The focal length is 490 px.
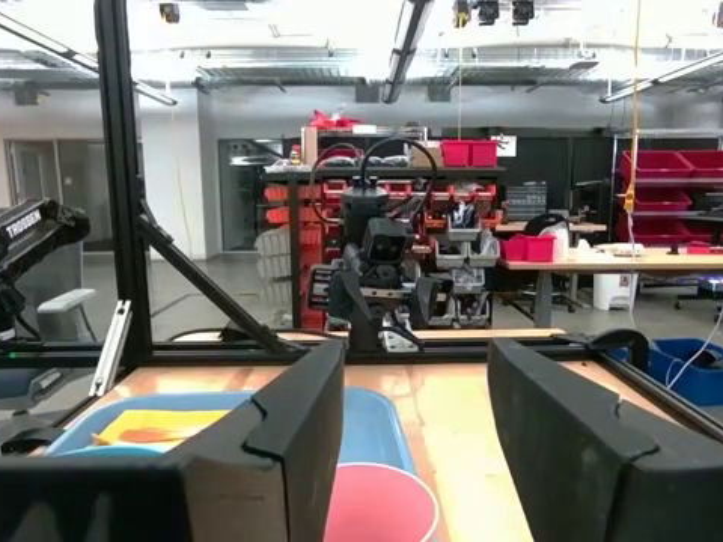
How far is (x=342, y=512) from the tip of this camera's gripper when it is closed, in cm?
19.7

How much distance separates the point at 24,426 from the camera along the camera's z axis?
55.4 cm

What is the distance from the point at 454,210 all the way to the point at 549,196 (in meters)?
2.702

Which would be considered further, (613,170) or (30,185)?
(30,185)

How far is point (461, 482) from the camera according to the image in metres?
0.444

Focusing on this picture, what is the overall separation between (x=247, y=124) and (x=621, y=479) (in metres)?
5.654

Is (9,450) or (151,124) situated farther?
(151,124)

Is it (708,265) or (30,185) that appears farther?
(30,185)

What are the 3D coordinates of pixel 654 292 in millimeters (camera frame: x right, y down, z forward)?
(2721, 202, 4467)

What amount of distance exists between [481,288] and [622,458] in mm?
2335

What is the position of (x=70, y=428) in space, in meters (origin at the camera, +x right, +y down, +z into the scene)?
(-0.308, 0.166, 0.512)

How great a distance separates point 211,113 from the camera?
5.321 metres

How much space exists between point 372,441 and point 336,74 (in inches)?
190.76

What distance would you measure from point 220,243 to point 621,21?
447.8 cm

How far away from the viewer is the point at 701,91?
486.6cm

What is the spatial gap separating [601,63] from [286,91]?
10.545 feet

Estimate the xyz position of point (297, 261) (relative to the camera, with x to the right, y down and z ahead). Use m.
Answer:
(-0.347, -0.053, 2.666)

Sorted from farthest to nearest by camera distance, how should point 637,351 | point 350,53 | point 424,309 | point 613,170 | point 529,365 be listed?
point 350,53 → point 613,170 → point 637,351 → point 424,309 → point 529,365

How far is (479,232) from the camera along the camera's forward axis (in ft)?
7.394

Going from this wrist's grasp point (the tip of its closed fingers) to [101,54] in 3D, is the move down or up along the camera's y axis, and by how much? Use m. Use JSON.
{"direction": "up", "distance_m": 0.328}

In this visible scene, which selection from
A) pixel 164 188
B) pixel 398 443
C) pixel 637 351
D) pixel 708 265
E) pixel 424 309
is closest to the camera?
pixel 398 443

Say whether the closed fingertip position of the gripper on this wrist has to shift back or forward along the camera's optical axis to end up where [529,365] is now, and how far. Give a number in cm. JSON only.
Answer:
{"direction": "back", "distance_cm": 2.0}

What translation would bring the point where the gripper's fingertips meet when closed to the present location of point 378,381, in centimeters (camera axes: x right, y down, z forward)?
(1.3, 13.7, 57.7)

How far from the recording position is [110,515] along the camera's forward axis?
0.036 meters

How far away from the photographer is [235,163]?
17.698 feet

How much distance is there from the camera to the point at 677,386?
2402 millimetres

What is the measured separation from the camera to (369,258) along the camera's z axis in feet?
2.007
